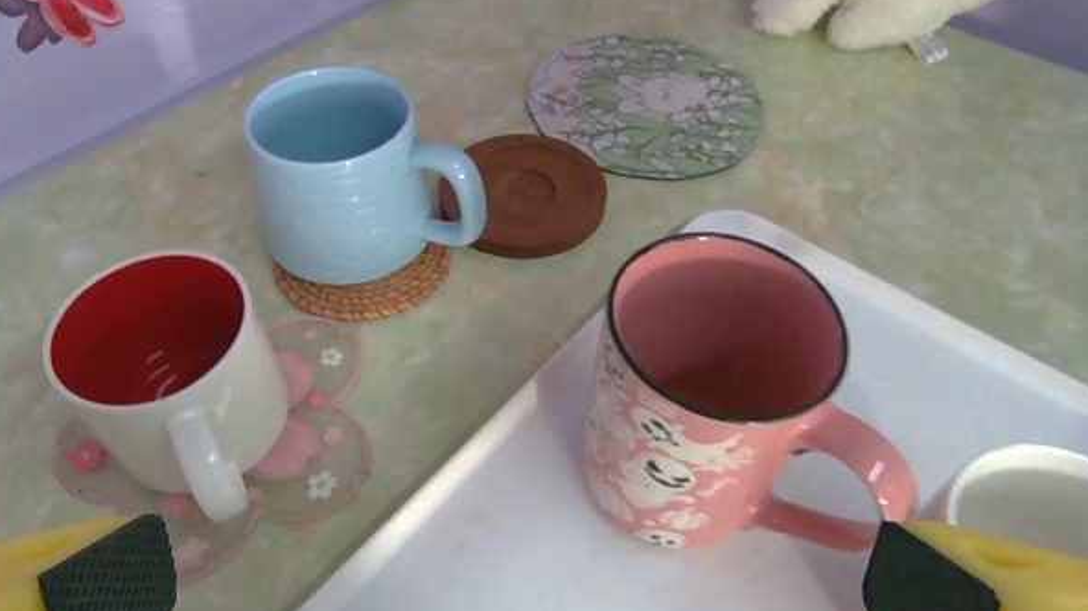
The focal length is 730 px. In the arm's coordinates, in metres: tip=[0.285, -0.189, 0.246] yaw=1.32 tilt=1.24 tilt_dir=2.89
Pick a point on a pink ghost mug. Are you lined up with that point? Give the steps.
Pink ghost mug: pixel (722, 352)
Spot straight below the gripper: below the image
Gap right in the image ≈ 0.088 m
Gap up in the image ≈ 0.152 m
Image right, in the arm's axes = (cos(yaw), sin(yaw)) = (cos(1.32), sin(1.32)) = (0.248, 0.969)
Image up, in the arm's axes = (-sin(yaw), cos(yaw)) = (-0.969, 0.248)
Move = gap right × image right + gap up × image up = 0.088 × (0.248, 0.969) + 0.152 × (-0.969, 0.248) = (-0.125, 0.123) m
Goal = tip + move = (0.285, -0.189) + (-0.125, 0.123) = (0.160, -0.066) m
Length of the move = √((-0.125)² + 0.123²) = 0.175 m
Lined up (within 0.02 m)? 0.175 ≥ 0.02, so no
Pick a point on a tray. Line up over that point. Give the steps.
Tray: pixel (494, 606)
Spot straight below the gripper: below the image
Gap right in the image ≈ -0.011 m
Gap up in the image ≈ 0.061 m
Image right, in the arm's axes = (cos(yaw), sin(yaw)) = (cos(1.32), sin(1.32)) = (0.248, 0.969)
Image up, in the arm's axes = (-sin(yaw), cos(yaw)) = (-0.969, 0.248)
Move = gap right × image right + gap up × image up = -0.011 × (0.248, 0.969) + 0.061 × (-0.969, 0.248) = (-0.062, 0.004) m
Goal = tip + move = (0.285, -0.189) + (-0.062, 0.004) = (0.223, -0.185) m
Length of the move = √((-0.062)² + 0.004²) = 0.062 m
Lined up before moving (within 0.02 m)? 0.062 ≥ 0.02, so no
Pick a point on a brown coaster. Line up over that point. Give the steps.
Brown coaster: pixel (387, 297)
Spot straight below the gripper: below the image
Gap right in the image ≈ -0.077 m
Gap up in the image ≈ 0.229 m
Image right, in the arm's axes = (cos(yaw), sin(yaw)) = (cos(1.32), sin(1.32)) = (0.248, 0.969)
Image up, in the arm's axes = (-sin(yaw), cos(yaw)) = (-0.969, 0.248)
Move = gap right × image right + gap up × image up = -0.077 × (0.248, 0.969) + 0.229 × (-0.969, 0.248) = (-0.241, -0.018) m
Goal = tip + move = (0.285, -0.189) + (-0.241, -0.018) = (0.044, -0.207) m
Length of the move = √((-0.241)² + (-0.018)²) = 0.242 m
Lined up before moving (within 0.02 m)? 0.242 ≥ 0.02, so no
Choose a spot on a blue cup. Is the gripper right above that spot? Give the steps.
Blue cup: pixel (343, 162)
Spot straight below the gripper: below the image
Gap right in the image ≈ -0.089 m
Gap up in the image ≈ 0.240 m
Image right, in the arm's axes = (cos(yaw), sin(yaw)) = (cos(1.32), sin(1.32)) = (0.248, 0.969)
Image up, in the arm's axes = (-sin(yaw), cos(yaw)) = (-0.969, 0.248)
Move = gap right × image right + gap up × image up = -0.089 × (0.248, 0.969) + 0.240 × (-0.969, 0.248) = (-0.255, -0.027) m
Goal = tip + move = (0.285, -0.189) + (-0.255, -0.027) = (0.030, -0.216) m
Length of the move = √((-0.255)² + (-0.027)²) = 0.256 m
Lined up (within 0.02 m)? 0.256 ≥ 0.02, so no
